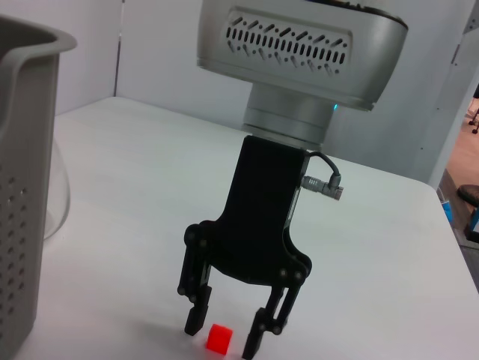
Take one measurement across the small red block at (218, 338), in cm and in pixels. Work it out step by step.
Real span ≈ 1.6 cm
Edge pixels: (208, 336), (230, 342)
Span in pixels = √((230 - 208)² + (342 - 336)²) = 23 px
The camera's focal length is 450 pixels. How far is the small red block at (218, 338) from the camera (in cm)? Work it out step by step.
Distance from the camera = focal length · real span / span in pixels = 450 · 1.6 / 23 = 31.3 cm
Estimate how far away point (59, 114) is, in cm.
67.6
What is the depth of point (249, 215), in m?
0.27
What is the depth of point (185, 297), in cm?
36.4
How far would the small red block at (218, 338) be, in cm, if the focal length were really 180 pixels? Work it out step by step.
Distance from the camera = focal length · real span / span in pixels = 180 · 1.6 / 23 = 12.5 cm
